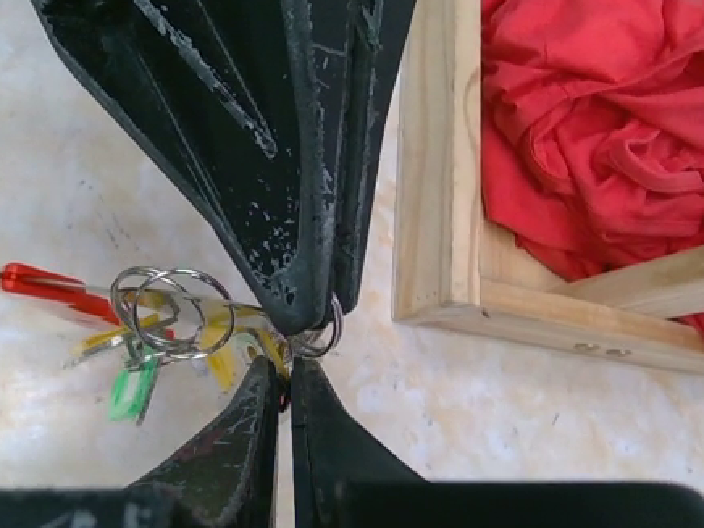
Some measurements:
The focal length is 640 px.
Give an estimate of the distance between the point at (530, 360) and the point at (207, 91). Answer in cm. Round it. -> ~30 cm
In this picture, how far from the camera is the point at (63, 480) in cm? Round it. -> ~24 cm
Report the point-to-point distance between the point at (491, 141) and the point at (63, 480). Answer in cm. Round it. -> ~28 cm
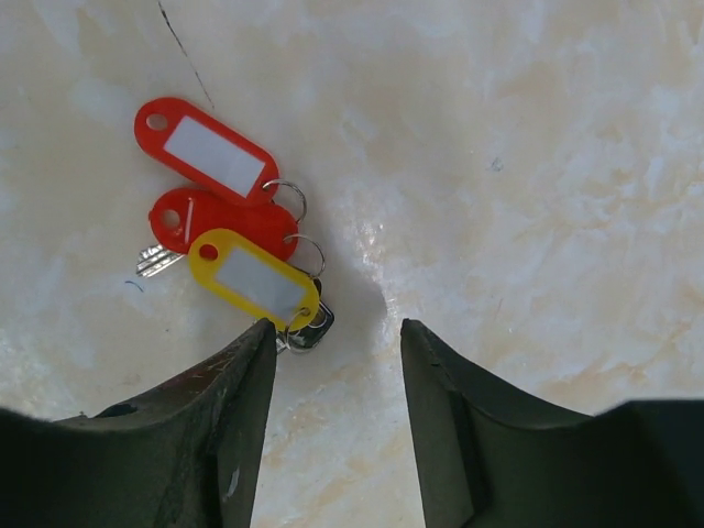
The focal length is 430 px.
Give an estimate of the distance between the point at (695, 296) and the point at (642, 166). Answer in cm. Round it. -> ~7 cm
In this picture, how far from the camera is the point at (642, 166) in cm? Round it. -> ~18 cm
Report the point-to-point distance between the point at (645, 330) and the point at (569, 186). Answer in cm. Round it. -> ~8 cm
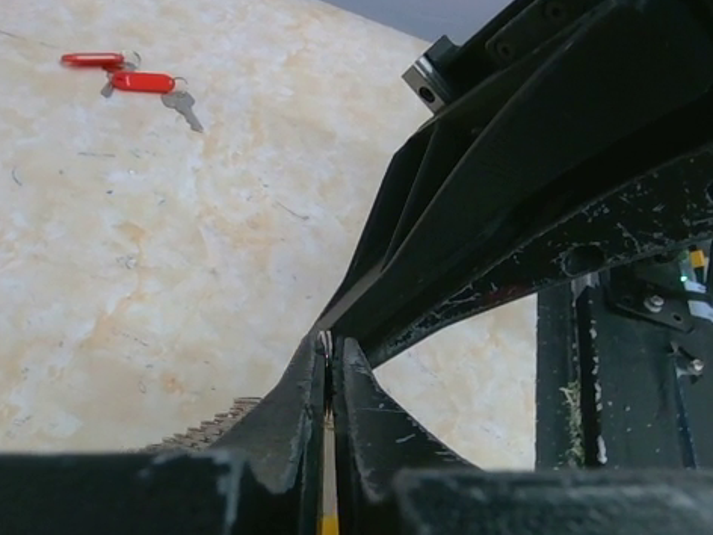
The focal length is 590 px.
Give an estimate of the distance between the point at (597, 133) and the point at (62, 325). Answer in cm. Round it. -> ~29 cm
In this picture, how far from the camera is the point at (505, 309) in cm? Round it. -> ~42 cm
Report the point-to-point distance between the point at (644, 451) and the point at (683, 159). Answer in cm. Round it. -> ~31 cm
